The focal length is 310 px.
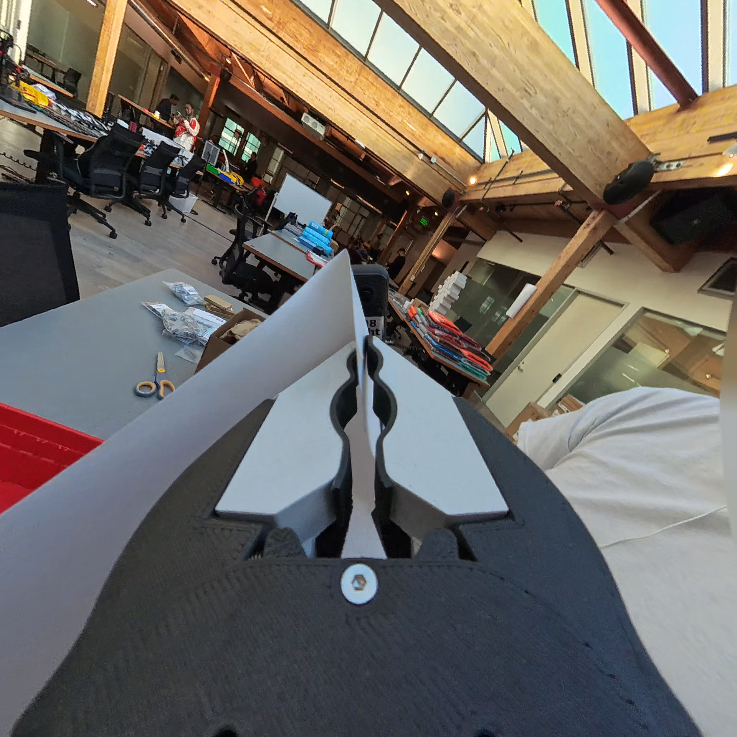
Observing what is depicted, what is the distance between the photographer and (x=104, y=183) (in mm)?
2864

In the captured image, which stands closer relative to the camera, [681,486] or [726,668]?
[726,668]

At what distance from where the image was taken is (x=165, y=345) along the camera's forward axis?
0.930 meters

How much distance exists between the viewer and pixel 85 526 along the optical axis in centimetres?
11.8

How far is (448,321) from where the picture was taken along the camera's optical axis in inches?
133.66

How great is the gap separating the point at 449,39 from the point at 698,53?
243.1cm

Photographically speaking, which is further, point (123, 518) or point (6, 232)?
point (6, 232)

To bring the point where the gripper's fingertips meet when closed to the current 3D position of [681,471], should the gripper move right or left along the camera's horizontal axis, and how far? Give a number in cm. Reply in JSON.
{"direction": "right", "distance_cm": 25.7}

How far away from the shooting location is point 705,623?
19.2 centimetres

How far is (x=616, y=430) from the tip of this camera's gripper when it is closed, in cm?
30.3

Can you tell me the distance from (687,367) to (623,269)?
5.739 ft

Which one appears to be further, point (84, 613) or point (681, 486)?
point (681, 486)

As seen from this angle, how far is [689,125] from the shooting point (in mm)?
2905

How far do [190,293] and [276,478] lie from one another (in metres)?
1.373

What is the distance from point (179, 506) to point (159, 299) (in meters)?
1.311

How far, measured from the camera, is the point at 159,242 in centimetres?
370.8

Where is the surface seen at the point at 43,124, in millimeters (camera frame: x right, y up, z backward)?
(-2446, 1841, -2330)

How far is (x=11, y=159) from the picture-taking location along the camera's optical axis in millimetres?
3306

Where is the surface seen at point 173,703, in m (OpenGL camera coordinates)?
(-0.025, -0.043, -0.039)

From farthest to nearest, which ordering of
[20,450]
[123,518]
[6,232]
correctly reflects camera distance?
[6,232] → [20,450] → [123,518]

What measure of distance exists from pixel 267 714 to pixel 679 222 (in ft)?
15.757

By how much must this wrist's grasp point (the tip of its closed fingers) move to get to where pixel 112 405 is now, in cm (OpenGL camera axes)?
(-55.4, -9.4, -51.7)

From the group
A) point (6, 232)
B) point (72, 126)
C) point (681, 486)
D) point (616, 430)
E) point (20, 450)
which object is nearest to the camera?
point (681, 486)

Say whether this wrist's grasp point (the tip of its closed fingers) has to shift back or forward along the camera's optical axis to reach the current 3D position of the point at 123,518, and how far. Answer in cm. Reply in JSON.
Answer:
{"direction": "back", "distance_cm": 3.3}

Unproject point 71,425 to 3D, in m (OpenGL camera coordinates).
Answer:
(-0.562, -0.109, -0.585)

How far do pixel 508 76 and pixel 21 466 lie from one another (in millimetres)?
3929

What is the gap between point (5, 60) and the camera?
2.226m
